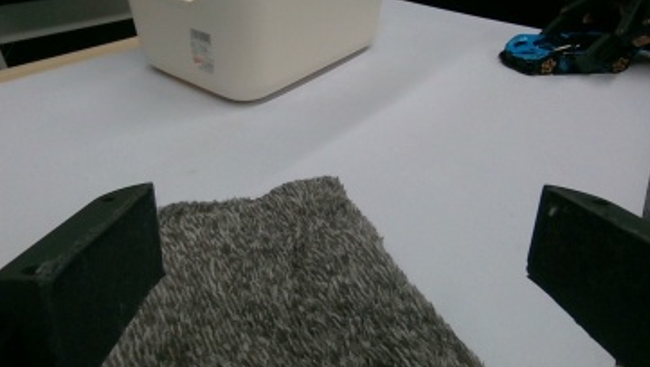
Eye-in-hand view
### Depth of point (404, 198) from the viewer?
265mm.

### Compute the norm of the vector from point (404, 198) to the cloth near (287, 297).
119mm.

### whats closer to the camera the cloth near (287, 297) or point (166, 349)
Point (166, 349).

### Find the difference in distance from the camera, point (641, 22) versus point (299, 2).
77mm.

